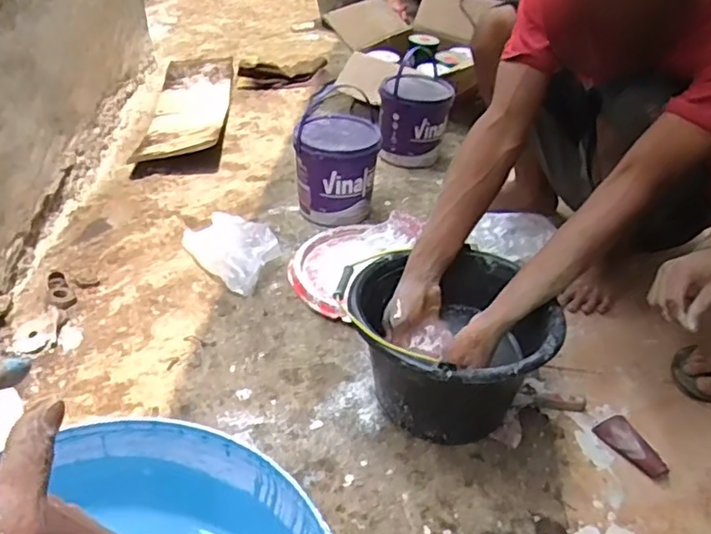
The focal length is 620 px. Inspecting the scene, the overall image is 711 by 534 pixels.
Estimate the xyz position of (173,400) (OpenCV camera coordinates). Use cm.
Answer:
(-28.0, 20.4, 95.0)

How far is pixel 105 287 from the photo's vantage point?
1172 mm

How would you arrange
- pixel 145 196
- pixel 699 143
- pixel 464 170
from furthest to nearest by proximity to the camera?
pixel 145 196 > pixel 464 170 > pixel 699 143

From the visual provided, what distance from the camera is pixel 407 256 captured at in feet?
3.13

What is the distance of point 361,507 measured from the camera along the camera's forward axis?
81.6 cm

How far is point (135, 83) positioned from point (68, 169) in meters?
0.62

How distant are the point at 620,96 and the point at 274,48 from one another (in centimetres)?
162.5

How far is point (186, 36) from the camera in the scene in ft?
7.88

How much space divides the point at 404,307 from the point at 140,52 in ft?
4.85

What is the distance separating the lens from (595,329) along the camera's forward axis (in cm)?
114.7

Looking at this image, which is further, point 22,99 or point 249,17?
point 249,17

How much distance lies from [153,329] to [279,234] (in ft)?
1.22

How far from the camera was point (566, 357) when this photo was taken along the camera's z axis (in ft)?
3.68

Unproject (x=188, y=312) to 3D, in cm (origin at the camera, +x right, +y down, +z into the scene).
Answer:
(-30.0, 8.1, 110.9)

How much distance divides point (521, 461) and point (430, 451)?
13.2 centimetres

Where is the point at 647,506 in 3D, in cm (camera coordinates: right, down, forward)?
(40.0, 32.8, 84.7)

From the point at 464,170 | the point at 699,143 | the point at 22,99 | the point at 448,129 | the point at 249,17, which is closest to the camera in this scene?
the point at 699,143

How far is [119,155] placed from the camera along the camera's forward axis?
158.2 cm

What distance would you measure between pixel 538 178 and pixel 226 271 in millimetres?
742

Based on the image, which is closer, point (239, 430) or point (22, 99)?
point (239, 430)

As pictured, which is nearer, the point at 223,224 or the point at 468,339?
the point at 468,339

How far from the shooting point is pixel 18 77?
3.758ft

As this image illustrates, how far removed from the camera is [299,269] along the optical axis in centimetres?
121.1
